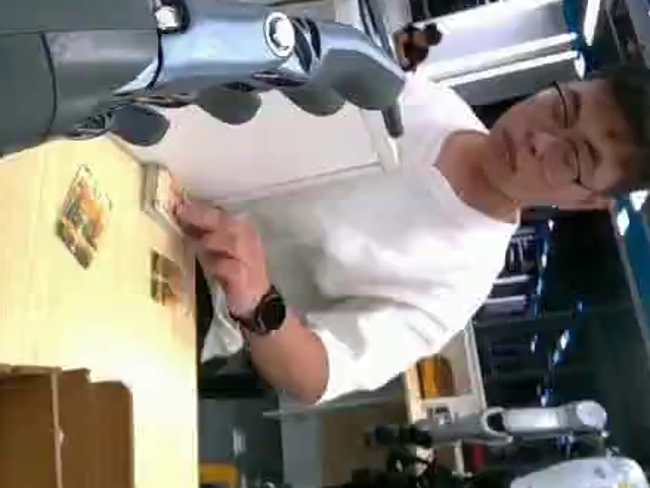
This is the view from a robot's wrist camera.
Find out if point (432, 290) is farther than 1000 mm from the camera no
Compared with point (590, 442), is point (308, 296) closer to the camera? yes
Is point (579, 435) less than 3000 mm from the camera? yes
